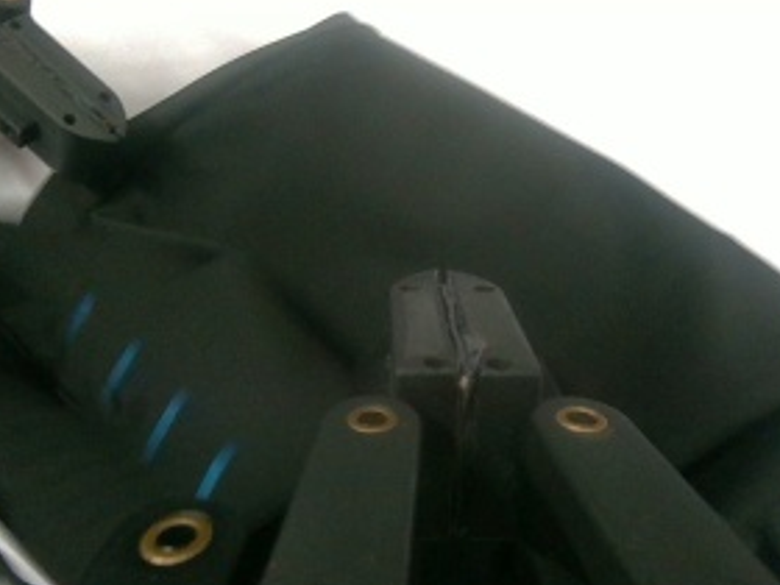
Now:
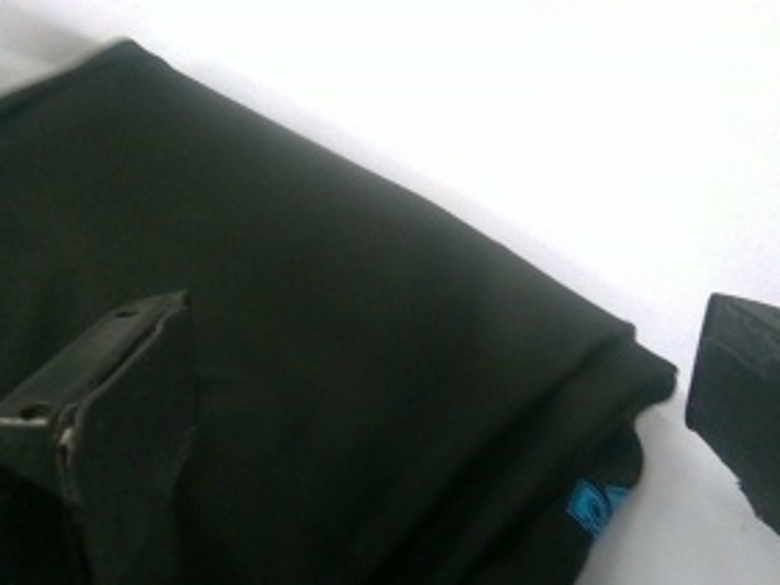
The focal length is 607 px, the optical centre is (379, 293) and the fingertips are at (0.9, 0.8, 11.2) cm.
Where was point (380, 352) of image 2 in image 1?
[582, 338]
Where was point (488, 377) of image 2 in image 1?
[709, 377]
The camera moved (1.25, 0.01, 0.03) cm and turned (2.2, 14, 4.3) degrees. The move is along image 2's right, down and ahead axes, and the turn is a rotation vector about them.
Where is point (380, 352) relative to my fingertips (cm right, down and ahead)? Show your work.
Match in image 1: (582, 338)
Lens distortion: small
Without the rotation = (582, 338) rotated by (-2.2, -14, -4.3) degrees = (431, 350)
Parallax in x = 431 − 380 = 51 px
Pixels from centre = 431 − 379 = 52 px
Depth = (focal length × move right − pixels from centre × move ahead) ÷ parallax = (607 × 1.25 − 52 × 0.03) ÷ 51 = (758.75 − 1.56) ÷ 51 = 757.19 ÷ 51 = 14.8 cm
Right of the camera = (x − centre x) × depth ÷ focal length = (380 − 379) × 14.8 ÷ 607 = 0.0 cm
Down from the camera = (y − centre y) × depth ÷ focal length = (352 − 293) × 14.8 ÷ 607 = 1.4 cm
Offset = (right, down, depth) − fingertips = (0.0, 1.4, 14.8) − (0.9, 0.8, 11.2) = (-0.9, 0.6, 3.6) cm
If I closed now, would that point be between the fingertips? no
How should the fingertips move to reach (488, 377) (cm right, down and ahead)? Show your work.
Match in image 1: (709, 377)
Lens distortion: small
Without the rotation = (709, 377) rotated by (-2.2, -14, -4.3) degrees = (543, 374)
Parallax in x = 543 − 488 = 55 px
Pixels from centre = 543 − 379 = 164 px
Depth = (focal length × move right − pixels from centre × move ahead) ÷ parallax = (607 × 1.25 − 164 × 0.03) ÷ 55 = (758.75 − 4.92) ÷ 55 = 753.83 ÷ 55 = 13.7 cm
Right of the camera = (x − centre x) × depth ÷ focal length = (488 − 379) × 13.7 ÷ 607 = 2.5 cm
Down from the camera = (y − centre y) × depth ÷ focal length = (377 − 293) × 13.7 ÷ 607 = 1.9 cm
Offset = (right, down, depth) − fingertips = (2.5, 1.9, 13.7) − (0.9, 0.8, 11.2) = (1.6, 1.1, 2.5) cm
If I closed now, would that point be between the fingertips? no
